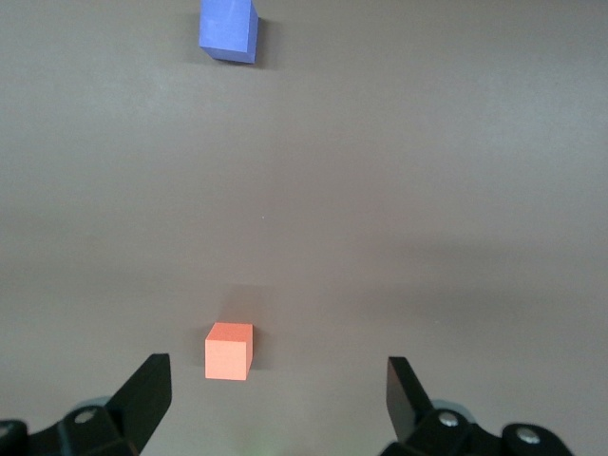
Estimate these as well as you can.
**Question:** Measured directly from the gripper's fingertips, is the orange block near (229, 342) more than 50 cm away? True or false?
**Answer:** false

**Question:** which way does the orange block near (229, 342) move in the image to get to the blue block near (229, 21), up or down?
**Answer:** up

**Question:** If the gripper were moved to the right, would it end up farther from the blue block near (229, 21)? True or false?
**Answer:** true

